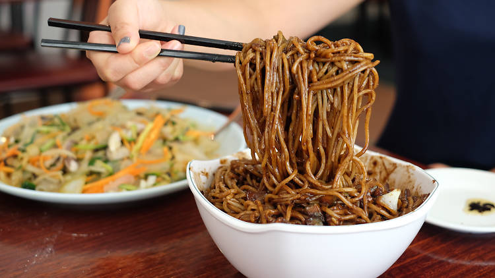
Q: Jaw opening for the noodles lifted by chopsticks located at column 303, row 137?
A) 0.17 meters
B) 0.10 meters
C) 0.06 meters
D) 0.03 meters
A: B
Q: How long is the noodles lifted by chopsticks located at column 303, row 137 from one end to the other?
A) 0.15 meters
B) 0.10 meters
A: A
Q: What is the distance between the camera and the chopsticks located at column 144, row 35?
A) 2.24 meters
B) 0.59 meters
C) 1.15 meters
D) 0.31 meters
A: B
Q: How far would I have to move to get from the bowl rim located at column 308, row 228 to the carrot strip located at column 111, row 178 in a straight line?
A) 0.19 meters
B) 0.12 meters
C) 0.30 meters
D) 0.46 meters
A: C
